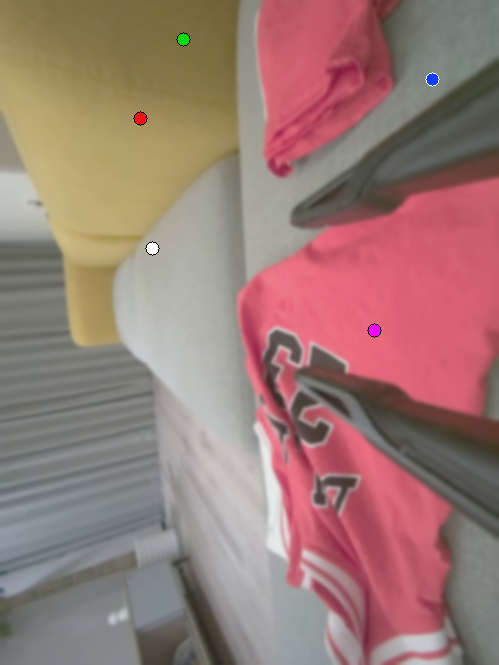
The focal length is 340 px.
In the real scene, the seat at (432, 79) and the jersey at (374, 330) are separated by 14.8 cm, point to point.
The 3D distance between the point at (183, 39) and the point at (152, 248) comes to 62.4 cm.
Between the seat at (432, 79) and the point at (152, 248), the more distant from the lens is the point at (152, 248).
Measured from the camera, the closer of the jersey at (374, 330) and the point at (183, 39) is the jersey at (374, 330).
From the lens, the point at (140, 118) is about 51.4 cm away.
